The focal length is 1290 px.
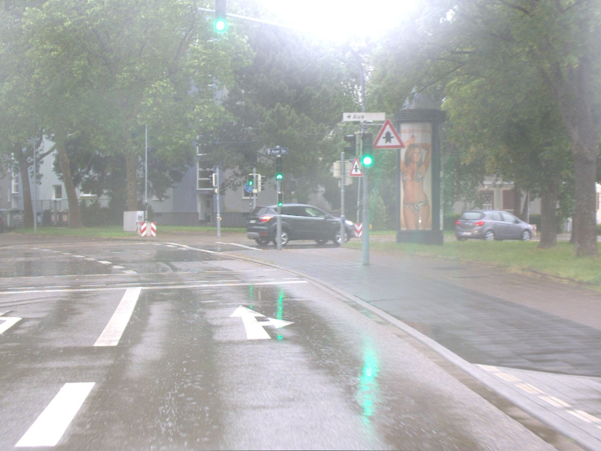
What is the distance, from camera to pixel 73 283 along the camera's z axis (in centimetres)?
2616

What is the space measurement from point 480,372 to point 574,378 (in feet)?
2.74

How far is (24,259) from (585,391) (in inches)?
1995

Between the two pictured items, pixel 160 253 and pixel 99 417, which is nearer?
pixel 99 417

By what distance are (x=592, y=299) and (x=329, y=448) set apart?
12243 mm

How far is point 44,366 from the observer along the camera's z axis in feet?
40.9

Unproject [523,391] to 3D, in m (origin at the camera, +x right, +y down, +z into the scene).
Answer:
(1.81, 1.35, 10.50)

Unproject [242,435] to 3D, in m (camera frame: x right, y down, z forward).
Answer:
(-0.39, 1.40, 8.65)

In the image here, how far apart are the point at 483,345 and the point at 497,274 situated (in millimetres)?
12565

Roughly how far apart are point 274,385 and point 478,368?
2121 millimetres

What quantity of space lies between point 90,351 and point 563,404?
5.86 meters

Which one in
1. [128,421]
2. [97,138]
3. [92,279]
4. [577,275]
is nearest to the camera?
[128,421]

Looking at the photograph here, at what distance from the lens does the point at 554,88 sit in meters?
29.7

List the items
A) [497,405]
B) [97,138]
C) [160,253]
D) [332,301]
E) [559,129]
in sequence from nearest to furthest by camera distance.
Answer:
[497,405] → [332,301] → [559,129] → [160,253] → [97,138]

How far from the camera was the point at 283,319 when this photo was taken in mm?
17179

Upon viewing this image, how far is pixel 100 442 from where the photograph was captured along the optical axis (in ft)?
27.4

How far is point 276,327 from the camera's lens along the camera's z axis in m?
16.3

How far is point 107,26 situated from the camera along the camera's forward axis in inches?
2572

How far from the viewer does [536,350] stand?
13.4 m

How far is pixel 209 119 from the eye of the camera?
6756 centimetres

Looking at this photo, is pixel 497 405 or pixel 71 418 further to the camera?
pixel 497 405

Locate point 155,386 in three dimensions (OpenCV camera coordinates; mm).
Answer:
(-1241, 1370, 10993)

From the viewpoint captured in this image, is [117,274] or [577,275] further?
[117,274]
